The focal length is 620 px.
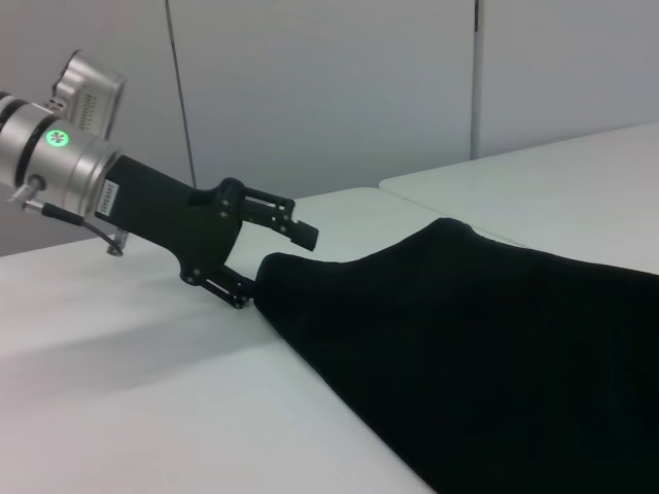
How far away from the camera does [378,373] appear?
38.7 cm

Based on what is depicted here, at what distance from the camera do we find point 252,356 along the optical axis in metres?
0.42

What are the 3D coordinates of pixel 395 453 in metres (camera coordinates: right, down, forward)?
(0.031, 0.105, 0.321)

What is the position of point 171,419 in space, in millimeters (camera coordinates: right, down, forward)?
(-94, 98, 360)

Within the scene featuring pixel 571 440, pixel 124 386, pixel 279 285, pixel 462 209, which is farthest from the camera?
pixel 462 209

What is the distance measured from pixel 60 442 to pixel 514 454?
0.799 ft

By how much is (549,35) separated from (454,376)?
0.68m

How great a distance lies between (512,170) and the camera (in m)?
0.83

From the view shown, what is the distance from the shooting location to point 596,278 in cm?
49.3

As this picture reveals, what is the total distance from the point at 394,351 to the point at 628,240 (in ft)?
0.94

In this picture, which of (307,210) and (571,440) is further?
(307,210)

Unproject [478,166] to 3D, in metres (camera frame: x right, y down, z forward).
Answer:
(0.196, -0.114, 0.863)

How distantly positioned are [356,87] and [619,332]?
0.52 metres

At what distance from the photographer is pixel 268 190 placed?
0.84 meters

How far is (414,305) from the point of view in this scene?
0.46m

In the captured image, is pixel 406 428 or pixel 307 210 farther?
pixel 307 210

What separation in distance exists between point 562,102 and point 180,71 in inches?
22.18

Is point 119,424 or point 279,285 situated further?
point 279,285

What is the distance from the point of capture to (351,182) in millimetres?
880

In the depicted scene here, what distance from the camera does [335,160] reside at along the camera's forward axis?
859mm

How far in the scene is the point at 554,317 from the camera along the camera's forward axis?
0.44m

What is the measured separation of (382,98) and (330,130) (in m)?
0.08

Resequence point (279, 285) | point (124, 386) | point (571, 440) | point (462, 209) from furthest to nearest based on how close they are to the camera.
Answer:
point (462, 209) → point (279, 285) → point (124, 386) → point (571, 440)
